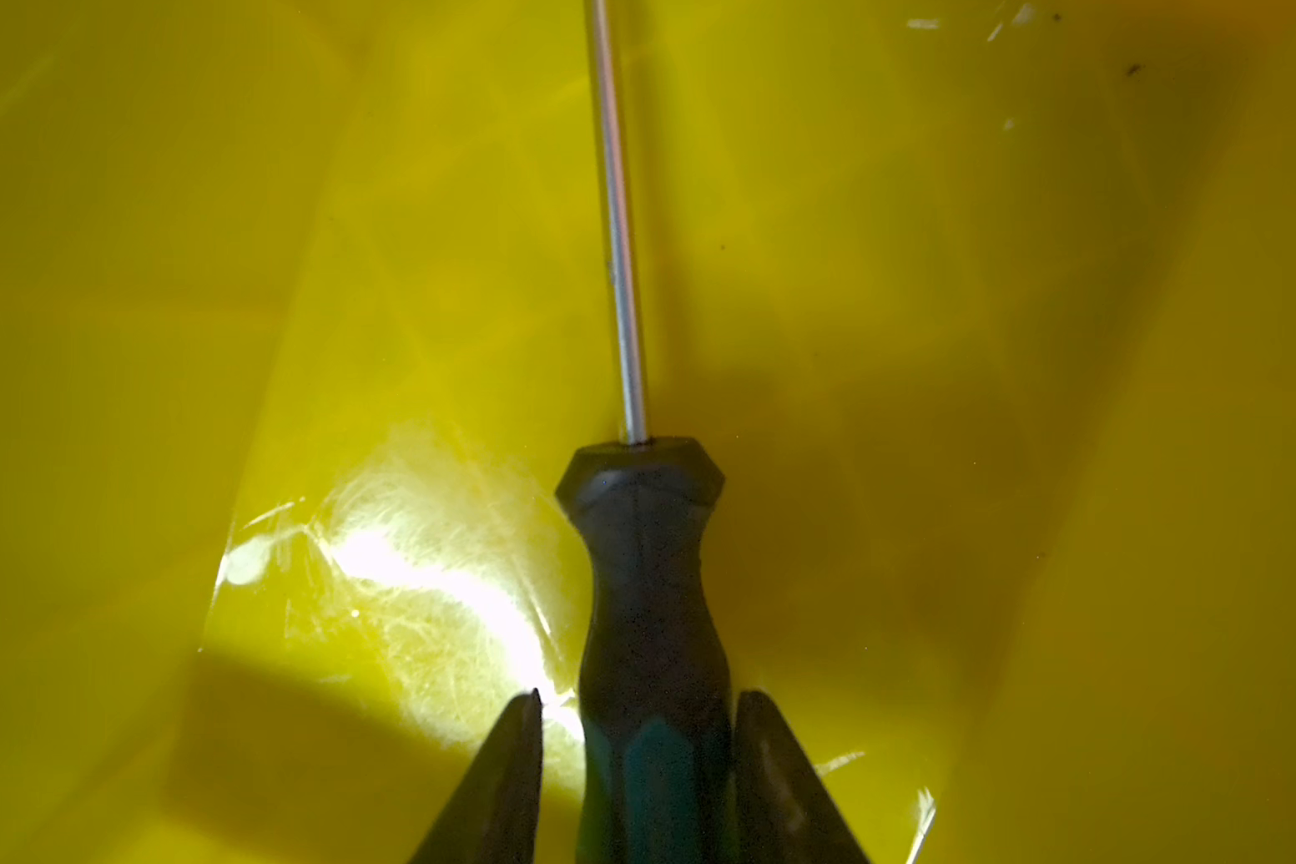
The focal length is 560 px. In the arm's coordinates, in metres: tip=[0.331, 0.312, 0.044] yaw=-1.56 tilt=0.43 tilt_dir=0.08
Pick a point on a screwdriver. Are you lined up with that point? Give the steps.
Screwdriver: pixel (655, 578)
Going straight down, the gripper lands at: (636, 713)
Gap right in the picture ~ 0.003 m
Gap up in the picture ~ 0.024 m
Picture right, in the arm's axes = (cos(yaw), sin(yaw)) = (cos(-1.56), sin(-1.56)) = (0.011, -1.000)
Picture up, in the arm's axes = (-sin(yaw), cos(yaw)) = (1.000, 0.011)
Move = gap right * picture right + gap up * picture up = 0.003 * (0.011, -1.000) + 0.024 * (1.000, 0.011) = (0.024, -0.003) m
Target = tip + move = (0.331, 0.312) + (0.024, -0.003) = (0.355, 0.309) m
Length of the move = sqrt(0.024**2 + (-0.003)**2) = 0.024 m
Lined up (within 0.02 m)? 0.024 >= 0.02, so no
